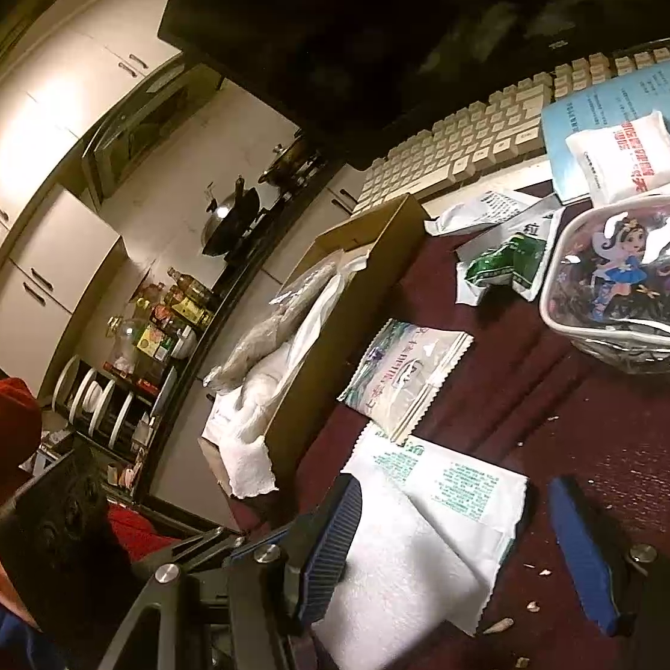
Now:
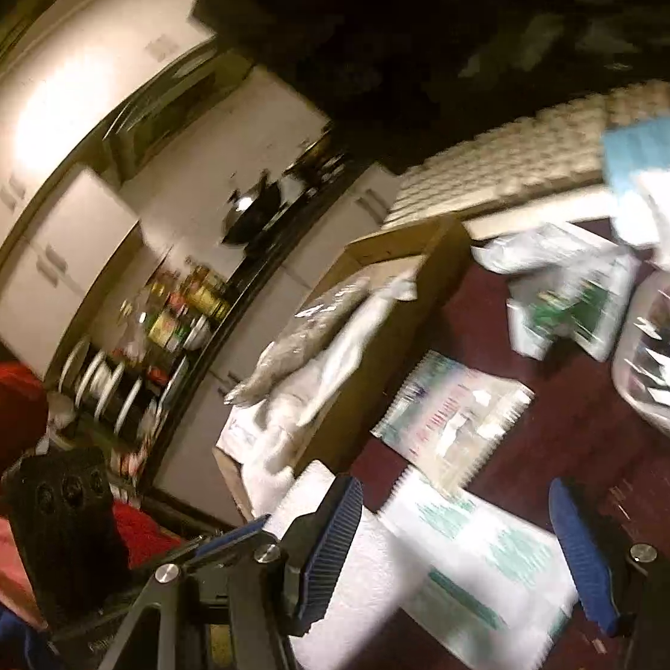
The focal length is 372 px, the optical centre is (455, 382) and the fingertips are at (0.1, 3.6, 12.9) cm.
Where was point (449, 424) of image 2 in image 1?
[401, 378]
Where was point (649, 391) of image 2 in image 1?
[572, 315]
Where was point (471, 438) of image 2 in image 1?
[418, 386]
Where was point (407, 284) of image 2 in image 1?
[363, 257]
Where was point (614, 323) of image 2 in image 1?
[545, 265]
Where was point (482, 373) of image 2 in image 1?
[430, 329]
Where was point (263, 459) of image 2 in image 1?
[237, 431]
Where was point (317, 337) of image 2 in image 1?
[288, 321]
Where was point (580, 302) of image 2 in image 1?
[515, 252]
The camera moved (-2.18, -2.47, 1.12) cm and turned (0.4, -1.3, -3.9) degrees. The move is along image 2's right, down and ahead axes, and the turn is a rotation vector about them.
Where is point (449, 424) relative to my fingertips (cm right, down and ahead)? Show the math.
In image 1: (401, 378)
Lens distortion: small
Corrected for the turn = (401, 378) rotated by (-0.4, 1.3, 3.9) degrees = (410, 377)
Shift in y = 377 - 424 = -47 px
Pixels from centre = 377 - 382 = -5 px
Depth = (focal length · move down - pixels from centre · move ahead) / shift = (372 · (-2.47) - (-5) · 1.12) / (-47) = (-918.84 - (-5.6)) / (-47) = -913.24 / (-47) = 19.4 cm
Right of the camera = (x - centre x) · depth / focal length = (449 - 455) · 19.4 / 372 = -0.3 cm
Down from the camera = (y - centre y) · depth / focal length = (424 - 382) · 19.4 / 372 = 2.2 cm
Offset = (right, down, depth) - fingertips = (-0.3, 2.2, 19.4) - (0.1, 3.6, 12.9) = (-0.4, -1.4, 6.5) cm
Between the fingers? no
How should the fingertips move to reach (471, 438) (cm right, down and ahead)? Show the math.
In image 1: (418, 386)
Lens distortion: small
Corrected for the turn = (418, 386) rotated by (-0.4, 1.3, 3.9) degrees = (426, 386)
Shift in y = 386 - 438 = -52 px
Pixels from centre = 386 - 382 = 4 px
Depth = (focal length · move down - pixels from centre · move ahead) / shift = (372 · (-2.47) - 4 · 1.12) / (-52) = (-918.84 - 4.48) / (-52) = -923.32 / (-52) = 17.8 cm
Right of the camera = (x - centre x) · depth / focal length = (471 - 455) · 17.8 / 372 = 0.8 cm
Down from the camera = (y - centre y) · depth / focal length = (438 - 382) · 17.8 / 372 = 2.7 cm
Offset = (right, down, depth) - fingertips = (0.8, 2.7, 17.8) - (0.1, 3.6, 12.9) = (0.7, -0.9, 4.9) cm
Between the fingers? no
